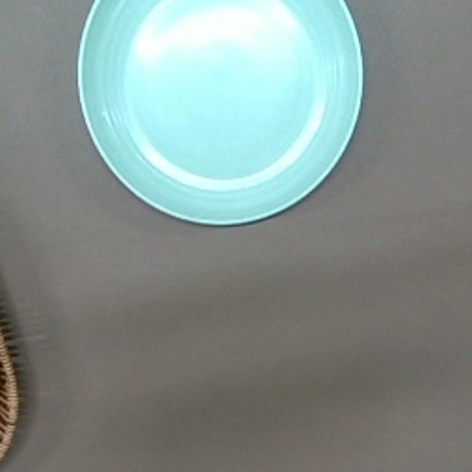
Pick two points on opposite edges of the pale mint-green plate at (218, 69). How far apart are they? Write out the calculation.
True span ~ 19.6 cm
Edges: (78, 74), (361, 74)
Span in pixels = 361 - 78 = 283 px
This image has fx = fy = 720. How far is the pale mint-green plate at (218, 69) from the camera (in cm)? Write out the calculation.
Distance = focal length * true span / span in pixels = 720 * 19.6 / 283 = 49.9 cm
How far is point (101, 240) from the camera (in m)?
0.55
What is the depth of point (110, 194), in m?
0.54
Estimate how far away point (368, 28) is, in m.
0.51
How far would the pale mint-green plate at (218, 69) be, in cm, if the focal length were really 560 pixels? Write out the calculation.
Distance = focal length * true span / span in pixels = 560 * 19.6 / 283 = 38.8 cm
